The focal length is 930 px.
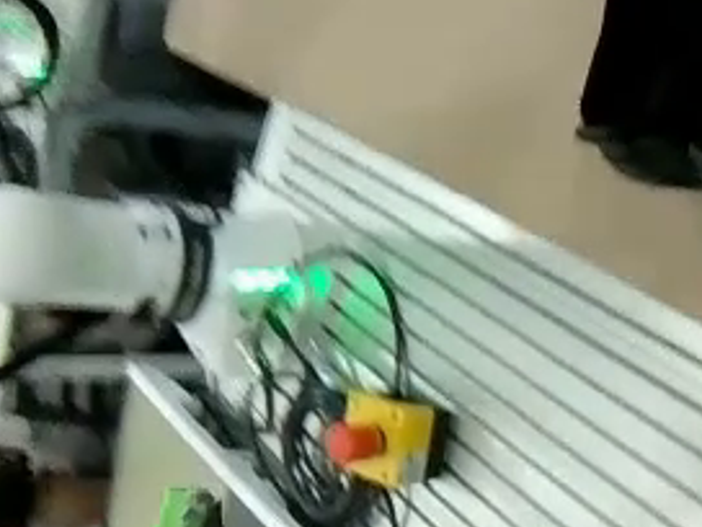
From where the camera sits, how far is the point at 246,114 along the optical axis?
86.61 inches

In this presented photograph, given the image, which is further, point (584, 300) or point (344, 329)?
point (344, 329)

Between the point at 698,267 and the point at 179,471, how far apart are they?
31.78 inches

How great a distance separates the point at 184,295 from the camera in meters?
0.967

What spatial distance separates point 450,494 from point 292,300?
0.295 m

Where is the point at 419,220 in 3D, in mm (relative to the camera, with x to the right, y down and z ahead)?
(65, -41, 894)

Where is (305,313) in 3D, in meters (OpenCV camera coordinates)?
(-0.049, 0.054, 1.012)

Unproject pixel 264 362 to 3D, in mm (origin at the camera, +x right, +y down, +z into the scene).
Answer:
(-93, 106, 994)

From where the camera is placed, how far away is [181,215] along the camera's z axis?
981 millimetres

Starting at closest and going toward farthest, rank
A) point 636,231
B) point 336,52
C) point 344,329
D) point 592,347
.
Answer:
point 636,231, point 592,347, point 336,52, point 344,329

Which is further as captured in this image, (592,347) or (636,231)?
(592,347)

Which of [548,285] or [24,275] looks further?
[24,275]

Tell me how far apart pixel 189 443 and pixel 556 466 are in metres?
0.537

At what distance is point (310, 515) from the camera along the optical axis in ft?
3.124

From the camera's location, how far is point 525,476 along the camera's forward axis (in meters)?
0.753

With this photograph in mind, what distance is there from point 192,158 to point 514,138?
1813 millimetres

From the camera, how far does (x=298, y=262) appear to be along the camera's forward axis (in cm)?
100.9

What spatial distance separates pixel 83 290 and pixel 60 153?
111.9 cm

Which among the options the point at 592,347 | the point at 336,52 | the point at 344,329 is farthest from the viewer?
the point at 344,329

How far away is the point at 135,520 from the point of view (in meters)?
1.239

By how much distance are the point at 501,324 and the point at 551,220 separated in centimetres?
23.4

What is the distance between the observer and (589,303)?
0.718 m

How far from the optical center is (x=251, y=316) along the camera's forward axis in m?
0.998
